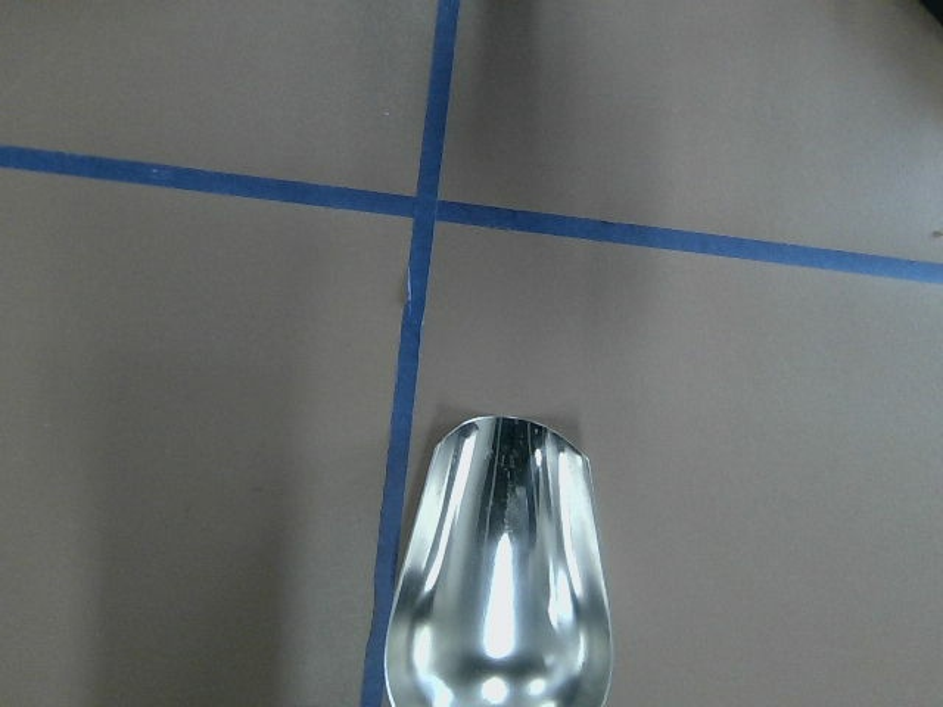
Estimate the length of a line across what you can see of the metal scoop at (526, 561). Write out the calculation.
Physical size ≈ 9.2 cm
Edge pixels: (402, 561), (600, 561)
Size in the image = 600 - 402 = 198 px
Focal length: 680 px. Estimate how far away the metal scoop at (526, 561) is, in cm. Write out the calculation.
Distance = focal length · physical size / size in the image = 680 · 9.2 / 198 = 31.6 cm
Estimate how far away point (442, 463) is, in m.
0.32
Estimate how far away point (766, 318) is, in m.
0.34
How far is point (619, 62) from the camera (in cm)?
33.2
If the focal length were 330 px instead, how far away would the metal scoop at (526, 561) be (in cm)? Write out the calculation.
Distance = focal length · physical size / size in the image = 330 · 9.2 / 198 = 15.3 cm
